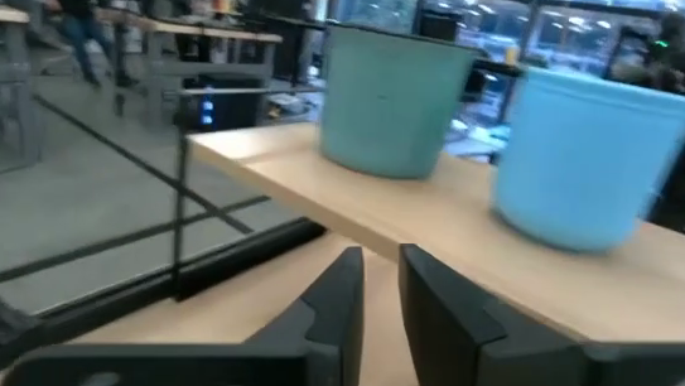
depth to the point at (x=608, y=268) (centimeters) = 22.1
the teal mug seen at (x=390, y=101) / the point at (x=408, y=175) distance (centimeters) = 5.6
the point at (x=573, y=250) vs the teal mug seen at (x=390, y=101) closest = point at (x=573, y=250)
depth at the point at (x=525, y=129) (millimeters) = 232
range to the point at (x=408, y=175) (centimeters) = 29.7
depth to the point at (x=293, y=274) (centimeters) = 42.0
